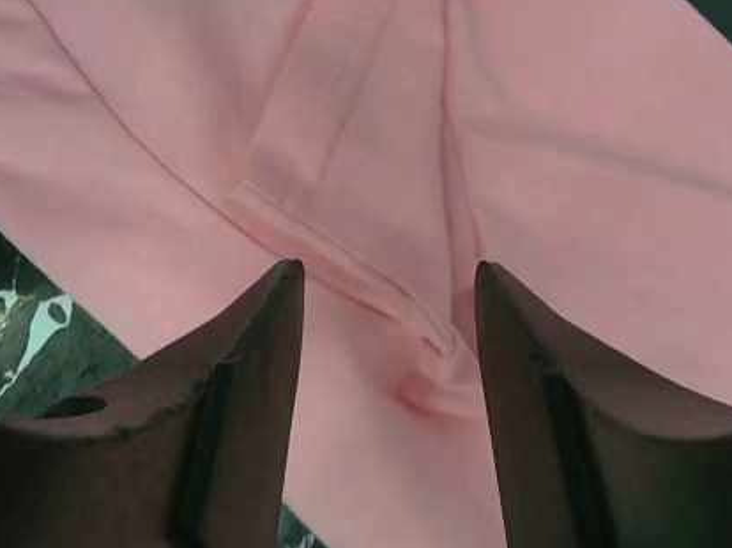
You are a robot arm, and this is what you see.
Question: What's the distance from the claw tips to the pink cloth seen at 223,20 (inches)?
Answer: about 4.4 in

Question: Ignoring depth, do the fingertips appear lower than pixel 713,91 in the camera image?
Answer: yes

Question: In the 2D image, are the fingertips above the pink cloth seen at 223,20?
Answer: no

